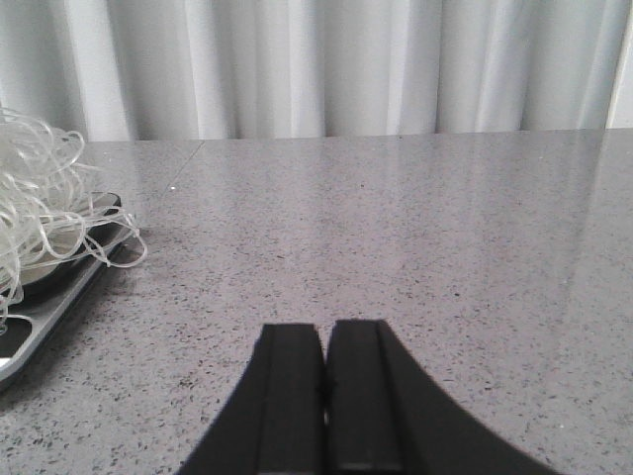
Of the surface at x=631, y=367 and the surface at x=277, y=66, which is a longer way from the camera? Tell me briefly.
The surface at x=277, y=66, I'd say.

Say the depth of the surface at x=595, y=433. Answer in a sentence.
The surface at x=595, y=433 sits about 20.8 centimeters away.

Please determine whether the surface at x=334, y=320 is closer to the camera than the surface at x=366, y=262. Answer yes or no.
yes

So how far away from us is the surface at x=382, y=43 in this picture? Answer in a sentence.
It's 66.9 centimeters away.

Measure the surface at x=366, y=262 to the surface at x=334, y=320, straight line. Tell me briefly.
Around 7.4 centimeters, point to point.

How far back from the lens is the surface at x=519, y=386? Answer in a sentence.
The depth is 23.4 centimeters.

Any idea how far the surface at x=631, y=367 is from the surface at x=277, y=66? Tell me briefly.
Looks like 55.7 centimeters.

